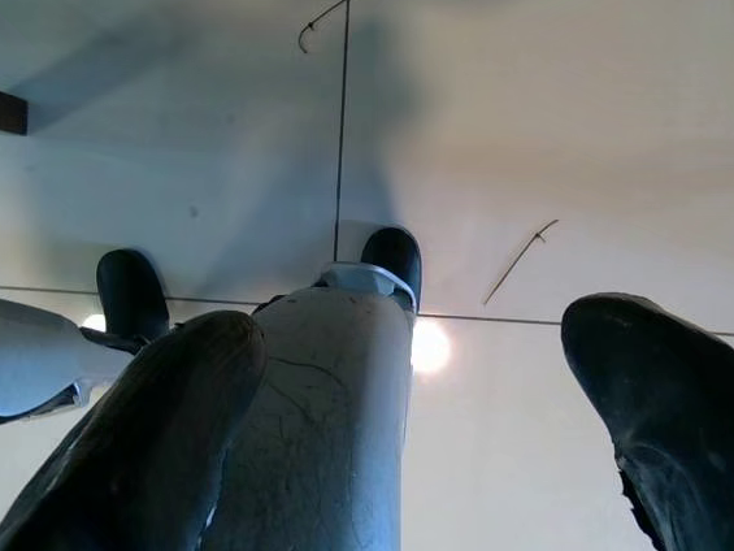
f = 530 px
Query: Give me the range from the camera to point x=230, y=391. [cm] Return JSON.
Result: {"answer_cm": 8.7}
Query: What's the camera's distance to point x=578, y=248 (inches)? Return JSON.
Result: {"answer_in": 23.8}
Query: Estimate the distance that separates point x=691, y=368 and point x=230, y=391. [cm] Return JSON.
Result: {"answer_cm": 6.9}
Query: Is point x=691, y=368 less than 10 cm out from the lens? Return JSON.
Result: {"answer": true}
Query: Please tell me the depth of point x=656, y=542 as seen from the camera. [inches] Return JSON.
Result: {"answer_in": 3.0}
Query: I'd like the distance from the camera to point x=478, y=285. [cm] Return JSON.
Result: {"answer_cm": 62.0}
